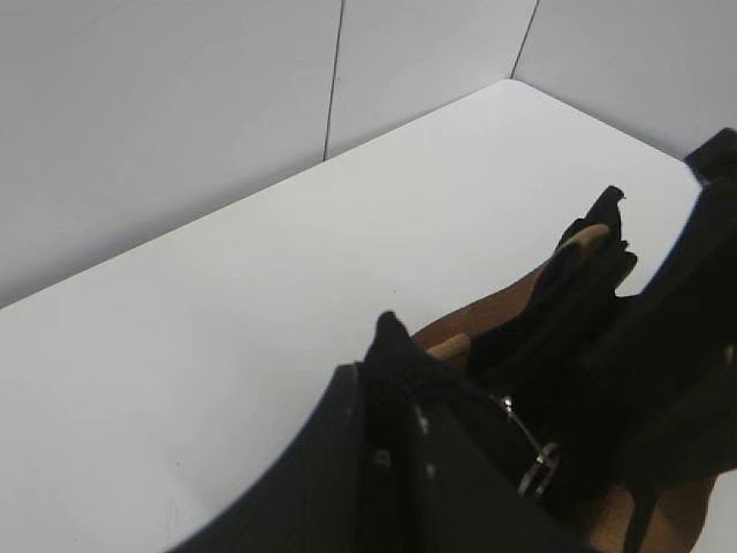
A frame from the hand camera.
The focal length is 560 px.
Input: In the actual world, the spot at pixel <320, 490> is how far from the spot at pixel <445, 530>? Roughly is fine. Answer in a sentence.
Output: The estimated distance from the spot at pixel <445, 530> to the spot at pixel <320, 490> is 2 centimetres.
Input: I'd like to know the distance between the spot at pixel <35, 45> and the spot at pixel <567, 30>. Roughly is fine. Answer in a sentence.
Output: The straight-line distance between the spot at pixel <35, 45> and the spot at pixel <567, 30> is 61 centimetres.
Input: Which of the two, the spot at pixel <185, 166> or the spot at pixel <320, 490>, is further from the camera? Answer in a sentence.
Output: Of the spot at pixel <185, 166> and the spot at pixel <320, 490>, the one farther from the camera is the spot at pixel <185, 166>.
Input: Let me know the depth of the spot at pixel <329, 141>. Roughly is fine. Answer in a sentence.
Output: From where the picture was taken, the spot at pixel <329, 141> is about 59 centimetres away.
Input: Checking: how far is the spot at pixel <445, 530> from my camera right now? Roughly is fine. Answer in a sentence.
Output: From the viewpoint of this photo, the spot at pixel <445, 530> is 6 centimetres away.
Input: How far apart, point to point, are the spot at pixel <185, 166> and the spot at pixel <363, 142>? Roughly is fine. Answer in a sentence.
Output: The actual distance between the spot at pixel <185, 166> and the spot at pixel <363, 142> is close to 23 centimetres.
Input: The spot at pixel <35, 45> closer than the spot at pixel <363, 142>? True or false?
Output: True
